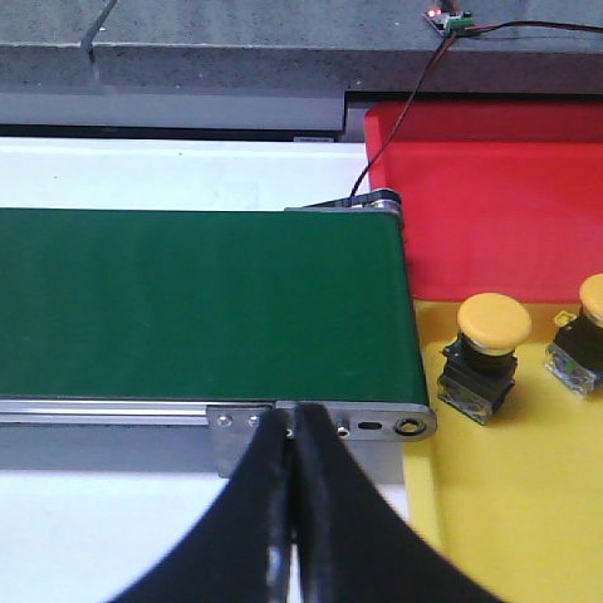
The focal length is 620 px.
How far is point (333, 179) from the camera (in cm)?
56.3
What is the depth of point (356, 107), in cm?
58.3
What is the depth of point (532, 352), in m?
0.41
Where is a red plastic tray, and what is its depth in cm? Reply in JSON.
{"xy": [533, 195], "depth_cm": 53.5}
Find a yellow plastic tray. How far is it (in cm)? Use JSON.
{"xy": [563, 501], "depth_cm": 34.1}
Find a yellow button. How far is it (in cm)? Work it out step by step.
Location: (493, 319)
Edge pixels: (471, 296), (517, 345)
Size in pixels = √((517 − 471)² + (345 − 296)²) = 67 px
Real size ≈ 3.6 cm
Depth = focal length × real size / size in pixels = 620 × 3.6 / 67 = 33.3 cm
